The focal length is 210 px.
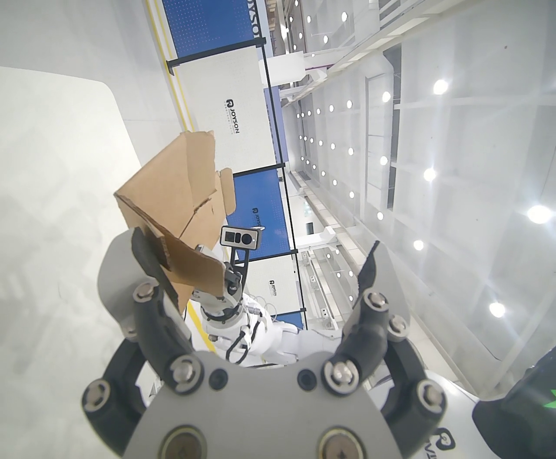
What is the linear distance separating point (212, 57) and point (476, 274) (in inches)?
200.27

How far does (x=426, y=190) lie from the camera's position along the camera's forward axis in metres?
3.882

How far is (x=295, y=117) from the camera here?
660.6cm

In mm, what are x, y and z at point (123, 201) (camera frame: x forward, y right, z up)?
(108, -76, 17)

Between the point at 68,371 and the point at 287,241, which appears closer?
the point at 68,371

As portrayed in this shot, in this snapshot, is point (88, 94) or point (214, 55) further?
point (214, 55)

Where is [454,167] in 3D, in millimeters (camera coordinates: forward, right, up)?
(3325, 3175, 1117)

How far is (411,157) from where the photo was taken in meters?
4.055

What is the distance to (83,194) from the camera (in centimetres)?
34.4

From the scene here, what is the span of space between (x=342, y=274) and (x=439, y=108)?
447.2 centimetres

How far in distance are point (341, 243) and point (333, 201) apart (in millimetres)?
1602

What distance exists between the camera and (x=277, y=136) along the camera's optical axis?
9.307 feet

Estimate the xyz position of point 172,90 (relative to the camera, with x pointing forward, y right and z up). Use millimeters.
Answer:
(2387, -1111, 1700)

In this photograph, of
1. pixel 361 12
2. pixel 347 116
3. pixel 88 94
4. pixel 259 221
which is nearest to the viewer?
pixel 88 94

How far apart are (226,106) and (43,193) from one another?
9.206ft

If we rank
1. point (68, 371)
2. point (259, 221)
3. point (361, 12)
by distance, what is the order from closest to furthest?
1. point (68, 371)
2. point (259, 221)
3. point (361, 12)

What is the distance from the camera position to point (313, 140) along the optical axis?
22.531 feet

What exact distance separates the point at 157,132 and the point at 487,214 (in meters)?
4.616

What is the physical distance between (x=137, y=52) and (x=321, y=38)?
5.567 metres

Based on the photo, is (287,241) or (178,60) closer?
(178,60)

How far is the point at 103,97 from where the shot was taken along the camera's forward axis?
419 millimetres

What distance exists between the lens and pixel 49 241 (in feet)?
0.901

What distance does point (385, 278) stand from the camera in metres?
0.091
